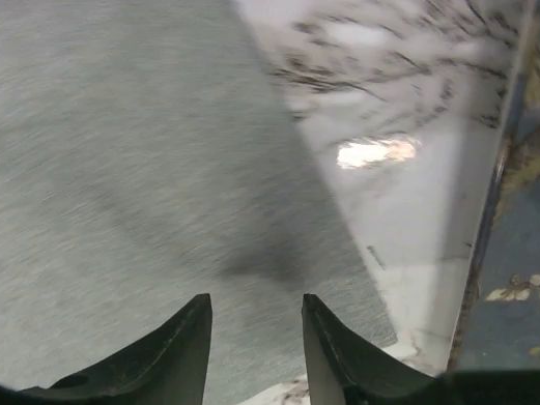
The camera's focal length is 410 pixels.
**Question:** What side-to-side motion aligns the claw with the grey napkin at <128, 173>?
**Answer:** For the grey napkin at <128, 173>: 4 centimeters to the left.

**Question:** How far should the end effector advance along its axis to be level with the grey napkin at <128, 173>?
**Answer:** About 3 centimeters, forward only.

